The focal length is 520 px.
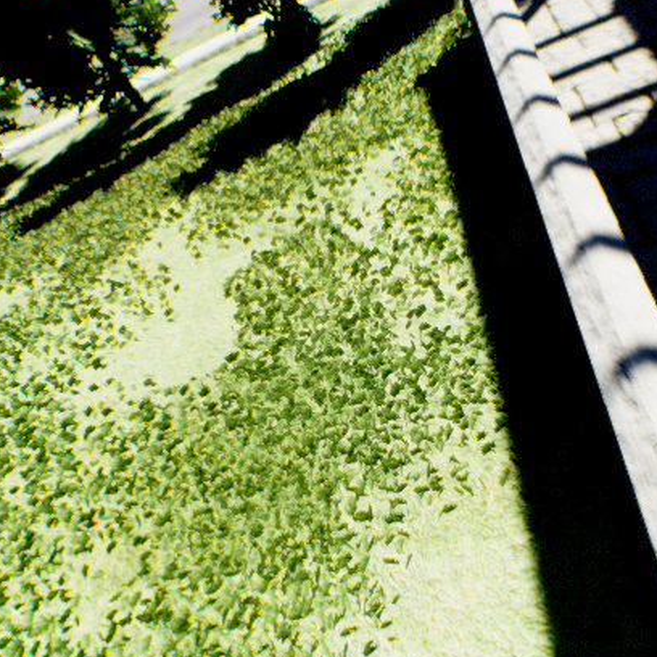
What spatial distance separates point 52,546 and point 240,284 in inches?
122

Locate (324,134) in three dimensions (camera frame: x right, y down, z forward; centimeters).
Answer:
(-2, -284, 794)

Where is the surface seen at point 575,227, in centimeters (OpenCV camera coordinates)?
(140, -56, 284)

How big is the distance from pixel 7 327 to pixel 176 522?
555cm

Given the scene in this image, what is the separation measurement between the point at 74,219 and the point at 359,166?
21.7 feet

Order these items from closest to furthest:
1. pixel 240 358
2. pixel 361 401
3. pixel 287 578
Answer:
pixel 287 578 < pixel 361 401 < pixel 240 358

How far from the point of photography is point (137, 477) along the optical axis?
450cm

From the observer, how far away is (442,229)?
4989 mm

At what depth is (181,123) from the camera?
551 inches

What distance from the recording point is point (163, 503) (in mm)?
4206

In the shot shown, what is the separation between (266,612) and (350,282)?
302 centimetres

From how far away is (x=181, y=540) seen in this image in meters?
3.84

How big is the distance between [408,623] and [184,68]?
59.1 ft

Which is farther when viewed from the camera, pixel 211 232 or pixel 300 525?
pixel 211 232

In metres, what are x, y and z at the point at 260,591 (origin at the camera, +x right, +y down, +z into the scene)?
(-0.44, 1.72, 3.28)

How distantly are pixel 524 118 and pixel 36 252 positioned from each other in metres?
9.33

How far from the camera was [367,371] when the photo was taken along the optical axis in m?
4.11

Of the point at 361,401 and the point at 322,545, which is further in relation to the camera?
the point at 361,401

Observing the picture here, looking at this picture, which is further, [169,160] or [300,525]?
[169,160]

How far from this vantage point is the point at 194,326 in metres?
5.92

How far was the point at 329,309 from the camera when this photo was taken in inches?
194

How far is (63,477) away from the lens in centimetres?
512

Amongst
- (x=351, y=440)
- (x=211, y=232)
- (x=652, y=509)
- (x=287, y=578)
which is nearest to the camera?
(x=652, y=509)
